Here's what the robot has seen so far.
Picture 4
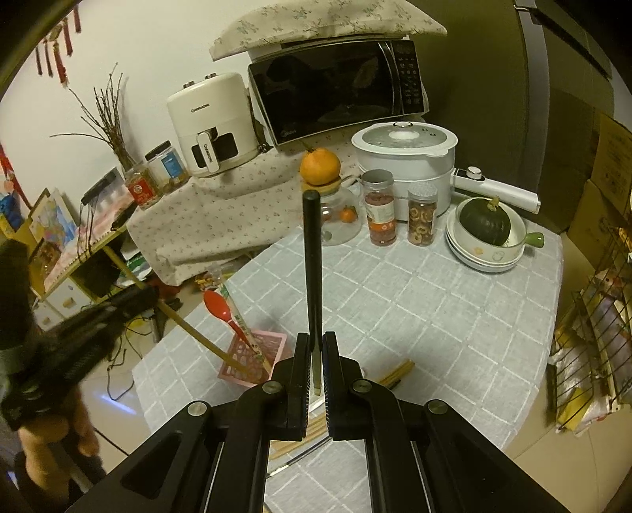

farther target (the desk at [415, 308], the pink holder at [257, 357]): desk
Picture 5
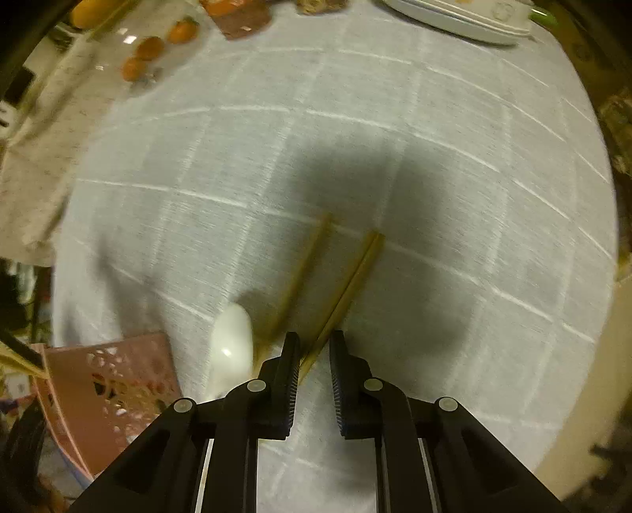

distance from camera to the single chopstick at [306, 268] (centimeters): 13.0
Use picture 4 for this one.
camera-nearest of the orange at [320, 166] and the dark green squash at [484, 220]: dark green squash
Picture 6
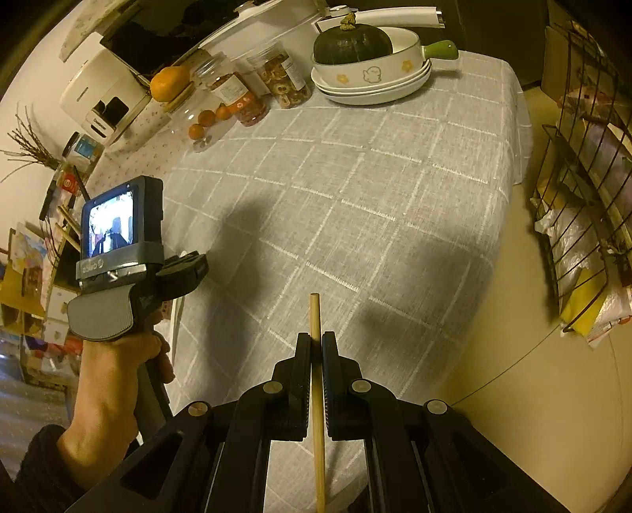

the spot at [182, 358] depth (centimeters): 27.0
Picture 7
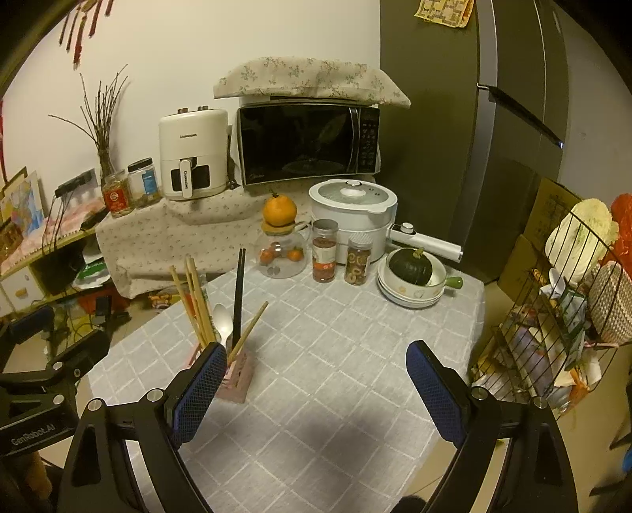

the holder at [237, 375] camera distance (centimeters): 32.7
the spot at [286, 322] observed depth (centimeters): 50.4
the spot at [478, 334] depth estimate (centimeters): 56.9
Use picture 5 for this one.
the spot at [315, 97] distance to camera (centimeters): 12.9
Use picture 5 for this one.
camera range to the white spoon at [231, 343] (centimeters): 13.3
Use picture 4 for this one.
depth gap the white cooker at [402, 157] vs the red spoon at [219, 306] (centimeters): 9.0
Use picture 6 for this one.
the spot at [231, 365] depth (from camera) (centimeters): 23.5
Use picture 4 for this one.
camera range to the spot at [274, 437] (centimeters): 6.6
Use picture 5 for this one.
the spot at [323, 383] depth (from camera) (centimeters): 12.7
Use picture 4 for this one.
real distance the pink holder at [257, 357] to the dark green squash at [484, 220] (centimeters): 41.7
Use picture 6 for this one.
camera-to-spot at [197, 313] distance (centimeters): 27.6
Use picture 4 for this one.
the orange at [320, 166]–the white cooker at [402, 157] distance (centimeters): 15.5
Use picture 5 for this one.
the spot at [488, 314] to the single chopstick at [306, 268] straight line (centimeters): 10.7
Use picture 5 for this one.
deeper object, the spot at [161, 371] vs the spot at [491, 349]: spot at [161, 371]
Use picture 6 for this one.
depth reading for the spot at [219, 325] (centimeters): 25.6
